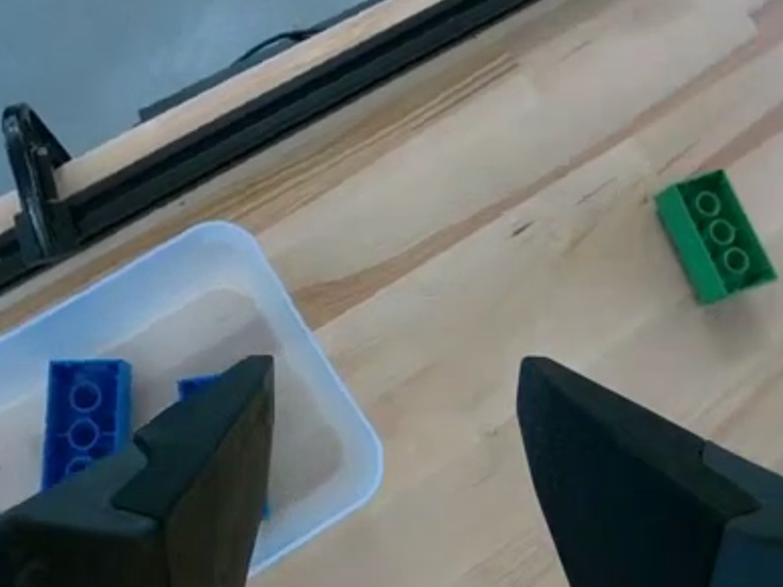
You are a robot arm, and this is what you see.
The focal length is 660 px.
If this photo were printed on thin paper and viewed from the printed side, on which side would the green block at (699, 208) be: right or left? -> Right
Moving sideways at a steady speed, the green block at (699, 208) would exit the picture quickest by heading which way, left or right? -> Right
